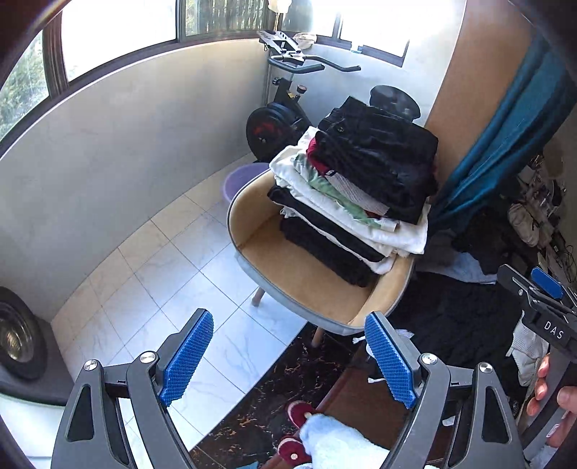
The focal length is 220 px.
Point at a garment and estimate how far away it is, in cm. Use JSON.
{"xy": [355, 272], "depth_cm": 61.7}
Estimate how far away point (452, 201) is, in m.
0.554
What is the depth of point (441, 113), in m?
0.459
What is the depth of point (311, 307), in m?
0.591
